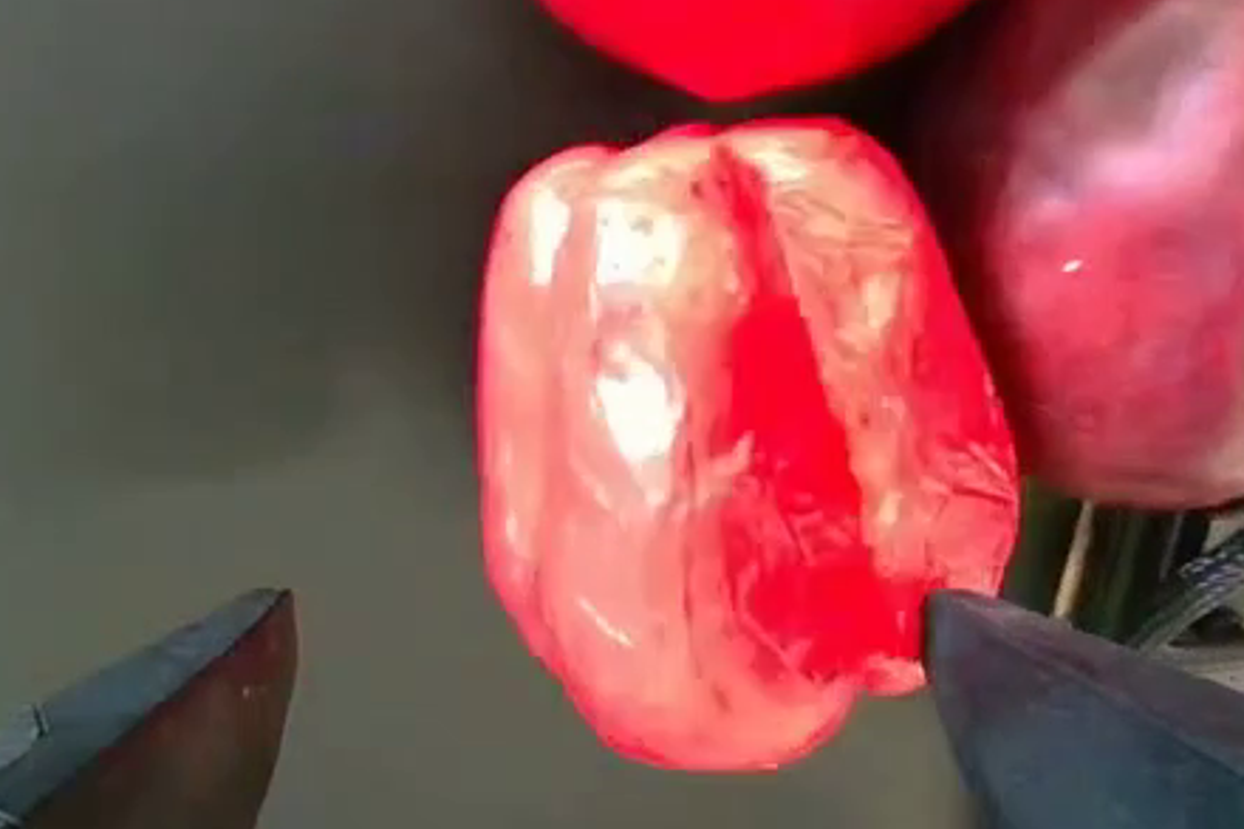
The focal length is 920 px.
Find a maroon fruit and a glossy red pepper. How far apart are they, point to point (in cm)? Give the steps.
Maroon fruit: pixel (1231, 233), depth ≈ 12.2 cm
Glossy red pepper: pixel (736, 442), depth ≈ 11.2 cm
Gap across the image ≈ 7.5 cm
Depth gap = 12.2 − 11.2 = 1.0 cm
Total distance = √(gap across the image² + depth gap²) = √(7.5² + 1.0²) = 7.6 cm
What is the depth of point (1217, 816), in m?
0.067
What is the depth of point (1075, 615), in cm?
20.1
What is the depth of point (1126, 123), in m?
0.125
